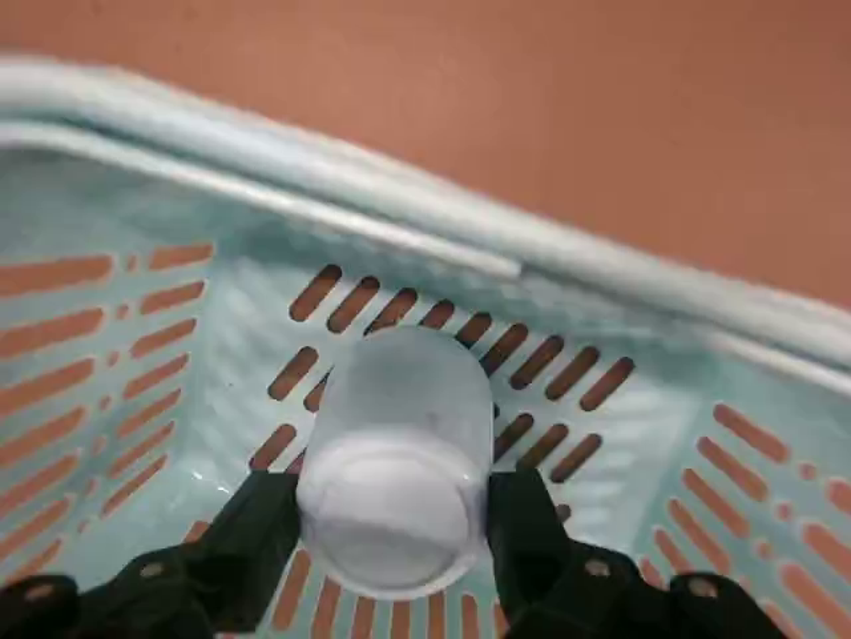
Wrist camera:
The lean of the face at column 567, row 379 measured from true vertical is 89 deg.
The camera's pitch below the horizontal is 78 deg.
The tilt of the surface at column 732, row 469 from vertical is 1 deg.
